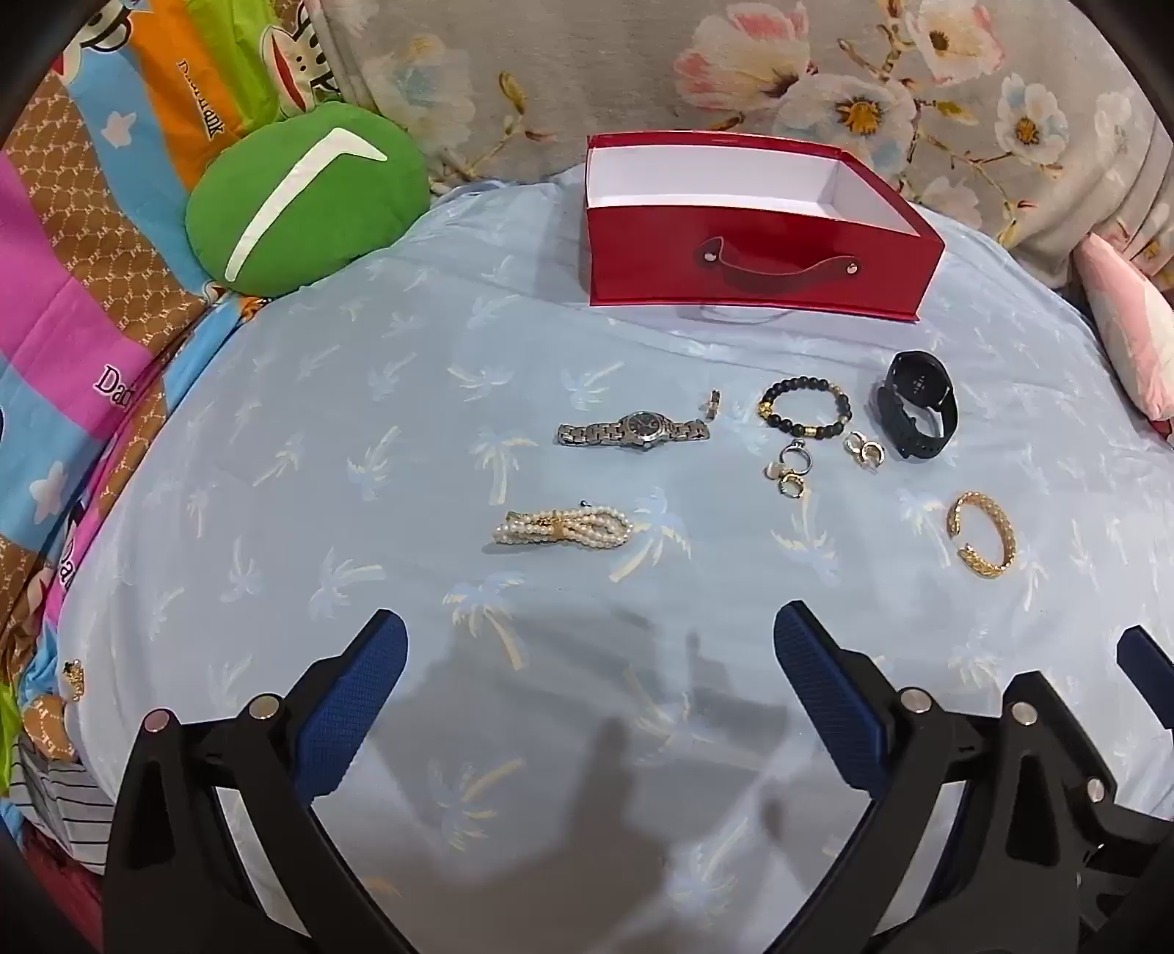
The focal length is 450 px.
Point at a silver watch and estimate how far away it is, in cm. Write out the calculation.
Position in the image: (646, 428)
Endpoints: (558, 430), (708, 430)
Size in the image = 708 − 558 = 150 px
True size ≈ 9.1 cm
Distance = focal length × true size ÷ size in the image = 450 × 9.1 ÷ 150 = 27.3 cm
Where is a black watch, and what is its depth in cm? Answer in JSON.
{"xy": [919, 379], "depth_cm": 26.1}
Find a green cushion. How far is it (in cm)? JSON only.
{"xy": [356, 203], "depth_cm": 47.4}
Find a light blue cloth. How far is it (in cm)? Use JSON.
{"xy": [593, 759], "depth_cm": 16.4}
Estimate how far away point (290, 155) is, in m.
0.391
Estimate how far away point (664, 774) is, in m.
0.157
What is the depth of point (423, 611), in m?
0.210
